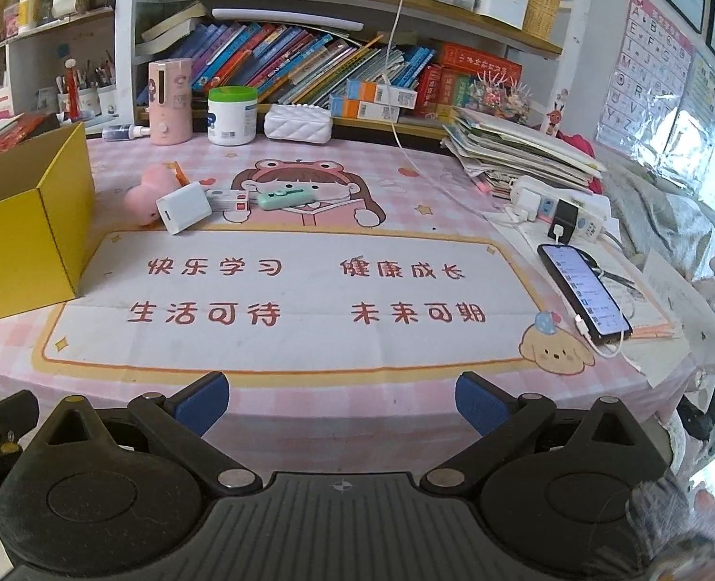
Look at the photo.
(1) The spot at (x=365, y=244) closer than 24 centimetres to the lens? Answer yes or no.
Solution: No
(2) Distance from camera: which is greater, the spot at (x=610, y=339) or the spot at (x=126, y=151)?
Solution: The spot at (x=126, y=151)
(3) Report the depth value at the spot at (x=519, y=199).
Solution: About 51.5 centimetres
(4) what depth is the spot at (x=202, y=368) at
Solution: About 23.9 centimetres
